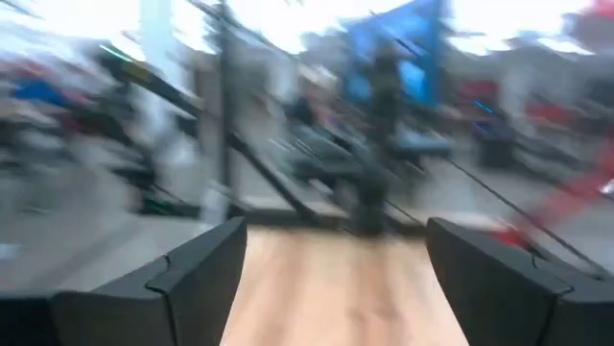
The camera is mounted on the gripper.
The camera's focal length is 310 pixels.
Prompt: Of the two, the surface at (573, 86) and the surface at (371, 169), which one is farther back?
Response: surface at (573, 86)

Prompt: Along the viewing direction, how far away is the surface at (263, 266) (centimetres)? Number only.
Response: 61.2

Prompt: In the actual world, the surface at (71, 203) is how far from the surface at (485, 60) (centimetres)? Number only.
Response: 448.7

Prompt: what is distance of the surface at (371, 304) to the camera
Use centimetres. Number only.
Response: 51.3

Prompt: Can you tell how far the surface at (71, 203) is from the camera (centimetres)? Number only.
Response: 274.5

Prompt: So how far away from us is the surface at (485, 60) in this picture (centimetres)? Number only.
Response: 351.7

